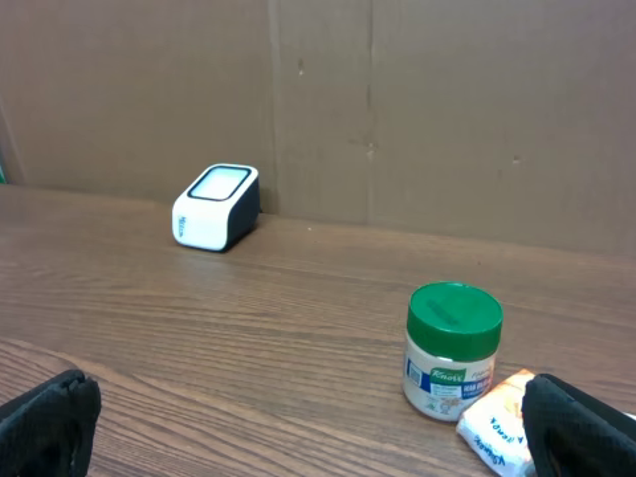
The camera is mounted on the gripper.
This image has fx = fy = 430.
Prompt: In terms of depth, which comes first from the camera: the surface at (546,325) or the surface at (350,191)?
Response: surface at (546,325)

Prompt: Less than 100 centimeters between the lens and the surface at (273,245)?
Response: yes

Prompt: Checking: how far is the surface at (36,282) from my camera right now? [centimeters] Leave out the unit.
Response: 51.8

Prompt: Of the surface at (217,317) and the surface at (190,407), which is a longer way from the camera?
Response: surface at (217,317)

